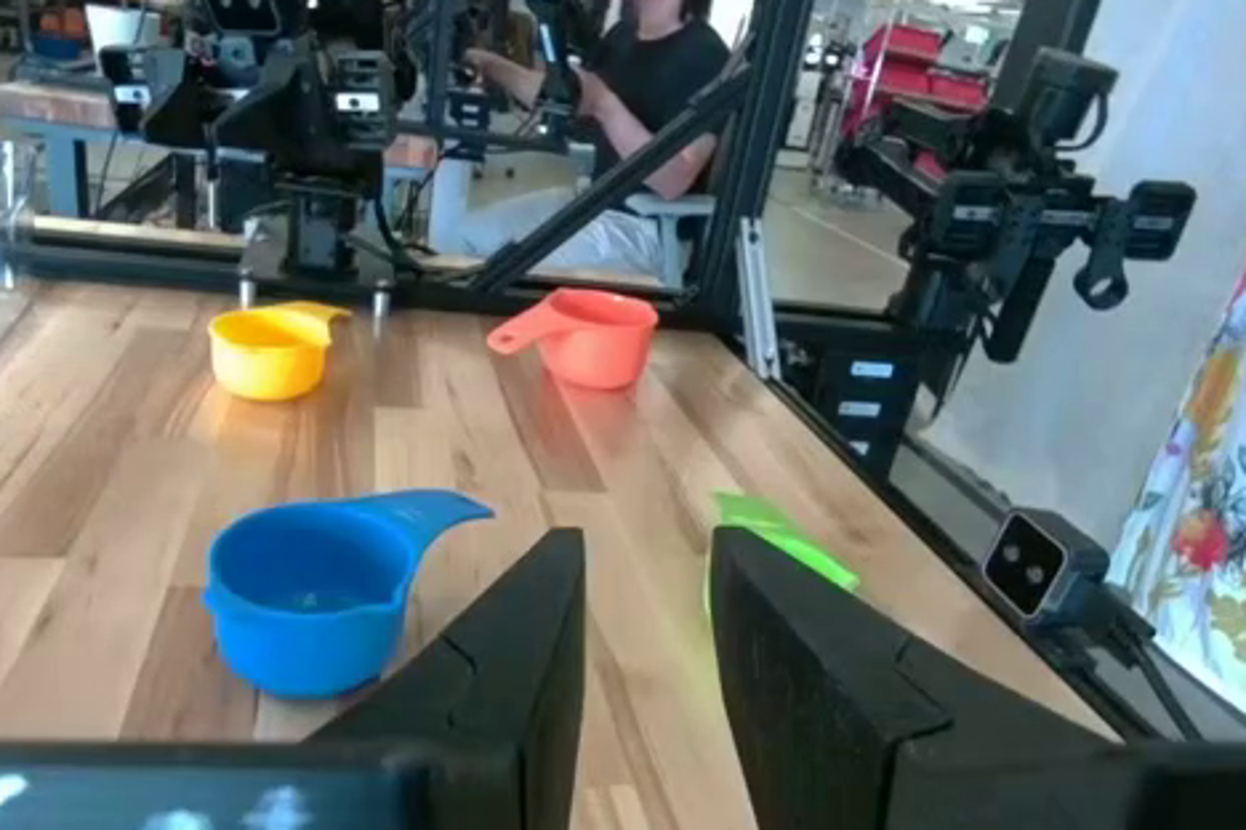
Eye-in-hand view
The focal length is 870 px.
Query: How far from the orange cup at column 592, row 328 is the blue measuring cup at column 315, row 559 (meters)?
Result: 0.321 m
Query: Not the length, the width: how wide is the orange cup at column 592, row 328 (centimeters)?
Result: 10.4 cm
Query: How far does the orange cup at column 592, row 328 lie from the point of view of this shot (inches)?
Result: 24.8 in
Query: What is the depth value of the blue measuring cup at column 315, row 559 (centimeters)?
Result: 36.1 cm
